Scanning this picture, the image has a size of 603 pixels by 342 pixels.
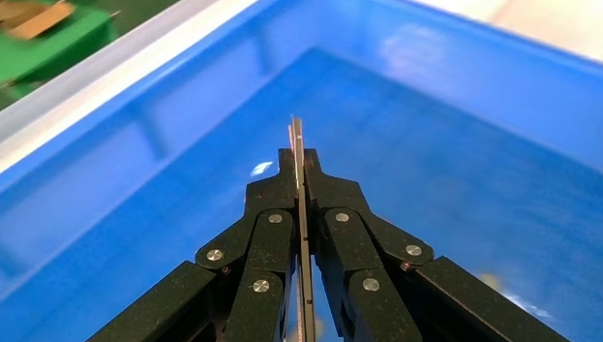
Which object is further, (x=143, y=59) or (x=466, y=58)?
(x=143, y=59)

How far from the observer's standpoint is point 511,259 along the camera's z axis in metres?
0.278

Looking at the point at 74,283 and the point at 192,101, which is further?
the point at 192,101

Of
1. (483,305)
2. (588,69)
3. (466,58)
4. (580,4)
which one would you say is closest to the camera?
(483,305)

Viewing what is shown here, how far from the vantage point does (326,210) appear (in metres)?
0.125

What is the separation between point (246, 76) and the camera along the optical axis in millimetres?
374

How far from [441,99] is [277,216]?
0.934 feet

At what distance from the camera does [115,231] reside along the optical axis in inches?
12.16

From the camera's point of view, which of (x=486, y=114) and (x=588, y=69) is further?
(x=486, y=114)

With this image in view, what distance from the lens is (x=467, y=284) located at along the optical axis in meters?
0.096

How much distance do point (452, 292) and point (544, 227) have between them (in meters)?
0.234

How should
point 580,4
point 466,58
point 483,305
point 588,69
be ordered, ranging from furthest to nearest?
point 580,4 > point 466,58 > point 588,69 > point 483,305

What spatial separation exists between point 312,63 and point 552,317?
277 millimetres

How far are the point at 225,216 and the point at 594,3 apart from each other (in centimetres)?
41.5

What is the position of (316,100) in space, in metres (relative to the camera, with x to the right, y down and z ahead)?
(0.012, -0.064, 0.379)

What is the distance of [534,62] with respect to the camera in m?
0.296

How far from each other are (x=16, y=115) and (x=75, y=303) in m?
0.225

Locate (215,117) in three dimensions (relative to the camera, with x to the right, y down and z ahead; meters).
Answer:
(-0.076, -0.047, 0.365)

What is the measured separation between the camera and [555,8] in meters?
0.425

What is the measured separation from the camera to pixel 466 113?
1.167ft

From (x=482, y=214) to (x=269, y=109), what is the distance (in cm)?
19.0

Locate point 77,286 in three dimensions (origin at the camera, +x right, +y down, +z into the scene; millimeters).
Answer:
(-155, 80, 283)

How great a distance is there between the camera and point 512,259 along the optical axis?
0.278 m
